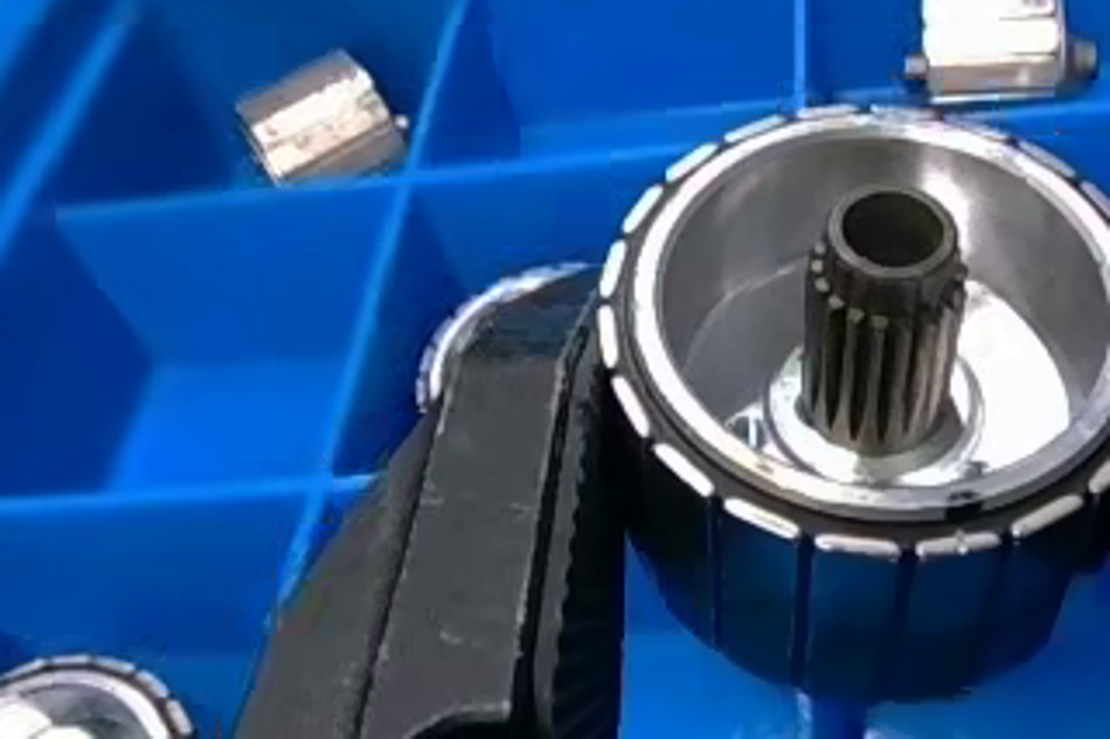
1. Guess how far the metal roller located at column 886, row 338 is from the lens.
7.6 cm
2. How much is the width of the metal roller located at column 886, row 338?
3.3 cm
